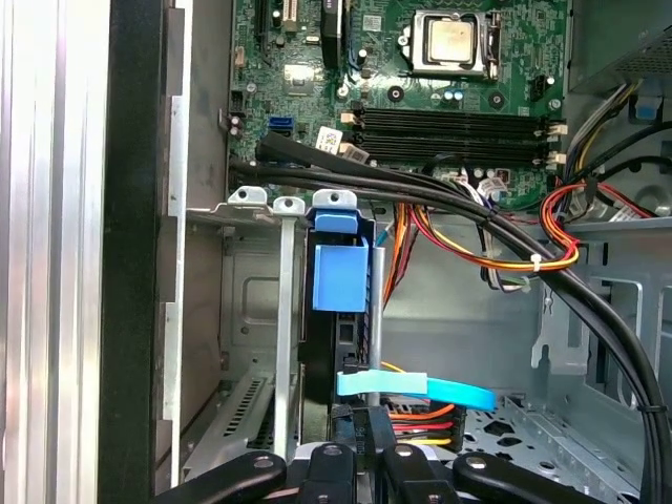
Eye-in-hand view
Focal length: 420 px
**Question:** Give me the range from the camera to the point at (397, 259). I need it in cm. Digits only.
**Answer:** 25.1

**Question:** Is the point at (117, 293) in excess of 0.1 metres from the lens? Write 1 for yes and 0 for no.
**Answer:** 1

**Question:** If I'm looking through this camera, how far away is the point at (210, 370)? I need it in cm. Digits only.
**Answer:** 28.0

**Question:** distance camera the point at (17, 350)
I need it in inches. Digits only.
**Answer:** 12.6

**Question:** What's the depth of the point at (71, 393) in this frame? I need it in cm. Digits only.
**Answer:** 32.2

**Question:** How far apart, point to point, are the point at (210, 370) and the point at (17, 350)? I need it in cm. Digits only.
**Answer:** 16.7

